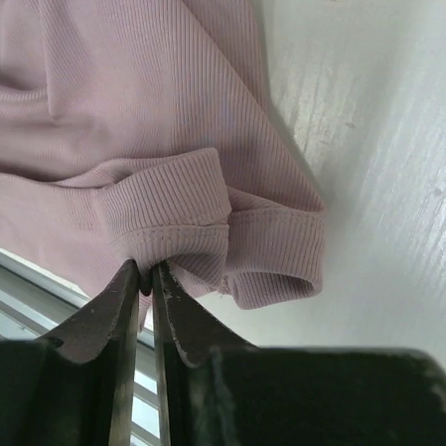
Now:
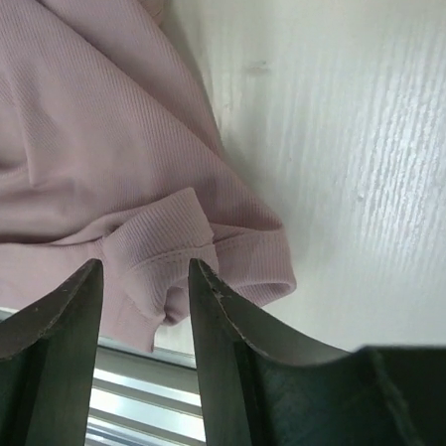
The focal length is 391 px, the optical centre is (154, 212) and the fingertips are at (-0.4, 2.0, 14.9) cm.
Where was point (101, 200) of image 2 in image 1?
[117, 141]
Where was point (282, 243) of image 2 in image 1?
[318, 232]
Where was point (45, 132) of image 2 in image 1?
[70, 51]
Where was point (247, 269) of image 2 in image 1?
[268, 253]
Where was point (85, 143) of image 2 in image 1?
[111, 70]
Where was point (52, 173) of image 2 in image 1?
[72, 104]
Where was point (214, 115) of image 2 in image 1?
[268, 56]
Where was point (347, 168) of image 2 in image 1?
[428, 148]
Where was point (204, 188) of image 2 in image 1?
[236, 145]
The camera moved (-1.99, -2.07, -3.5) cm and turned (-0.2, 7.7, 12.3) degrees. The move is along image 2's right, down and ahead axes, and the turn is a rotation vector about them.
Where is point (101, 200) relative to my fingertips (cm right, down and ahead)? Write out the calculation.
Same point in image 1: (117, 141)
Lens distortion: small
With the camera's turn undone = (117, 141) rotated by (0.2, -7.7, -12.3) degrees = (48, 153)
Parallax in x = 48 - 101 = -53 px
Pixels from centre = 48 - 154 = -106 px
Depth = (focal length × move right - pixels from centre × move ahead) / parallax = (391 × (-1.99) - (-106) × (-3.5)) / (-53) = (-778.09 - 371) / (-53) = -1149.09 / (-53) = 21.7 cm
Right of the camera = (x - centre x) × depth / focal length = (101 - 154) × 21.7 / 391 = -2.9 cm
Down from the camera = (y - centre y) × depth / focal length = (200 - 212) × 21.7 / 391 = -0.7 cm
Offset = (right, down, depth) - fingertips = (-2.9, -0.7, 21.7) - (-0.4, 2.0, 14.9) = (-2.5, -2.7, 6.8) cm
Between the fingers? no
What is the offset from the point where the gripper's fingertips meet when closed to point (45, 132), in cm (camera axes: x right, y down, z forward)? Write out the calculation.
Same point in image 1: (70, 51)
Lens distortion: small
With the camera's turn undone = (70, 51) rotated by (0.2, -7.7, -12.3) degrees = (-21, 70)
Parallax in x = -21 - 45 = -66 px
Pixels from centre = -21 - 154 = -175 px
Depth = (focal length × move right - pixels from centre × move ahead) / parallax = (391 × (-1.99) - (-175) × (-3.5)) / (-66) = (-778.09 - 612.5) / (-66) = -1390.59 / (-66) = 21.1 cm
Right of the camera = (x - centre x) × depth / focal length = (45 - 154) × 21.1 / 391 = -5.9 cm
Down from the camera = (y - centre y) × depth / focal length = (132 - 212) × 21.1 / 391 = -4.3 cm
Offset = (right, down, depth) - fingertips = (-5.9, -4.3, 21.1) - (-0.4, 2.0, 14.9) = (-5.5, -6.3, 6.2) cm
Between the fingers? no
